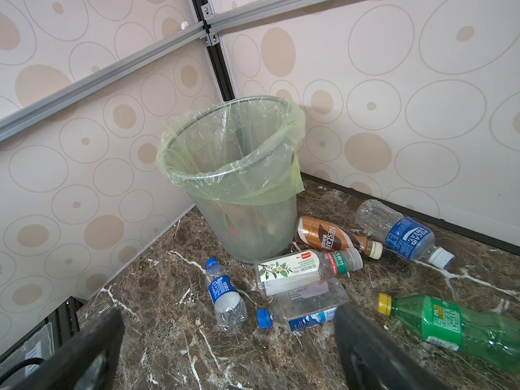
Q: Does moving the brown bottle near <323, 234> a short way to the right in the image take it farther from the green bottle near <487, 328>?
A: No.
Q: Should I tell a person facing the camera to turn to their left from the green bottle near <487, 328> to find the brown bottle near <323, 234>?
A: No.
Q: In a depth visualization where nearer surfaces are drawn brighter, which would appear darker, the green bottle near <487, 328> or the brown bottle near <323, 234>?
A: The brown bottle.
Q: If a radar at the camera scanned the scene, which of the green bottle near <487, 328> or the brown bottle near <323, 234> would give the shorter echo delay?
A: The green bottle.
